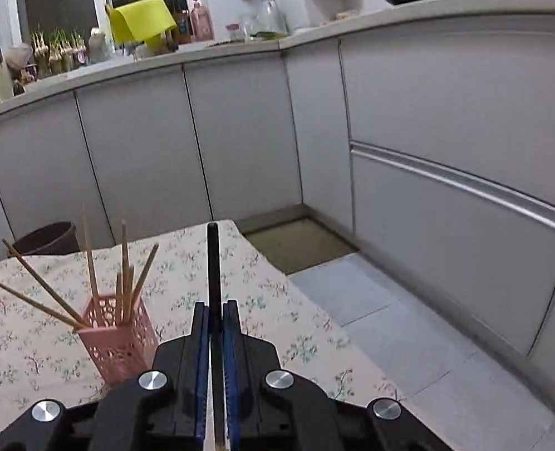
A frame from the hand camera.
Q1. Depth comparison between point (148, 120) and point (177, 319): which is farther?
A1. Point (148, 120).

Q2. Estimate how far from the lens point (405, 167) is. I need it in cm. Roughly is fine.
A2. About 85 cm.

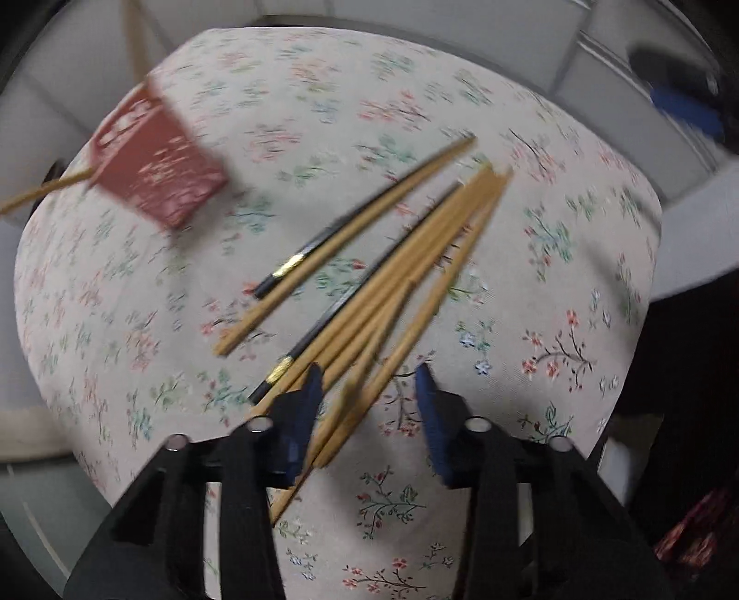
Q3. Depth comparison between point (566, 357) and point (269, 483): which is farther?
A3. Point (566, 357).

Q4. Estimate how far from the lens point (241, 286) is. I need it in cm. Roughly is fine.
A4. About 18 cm.

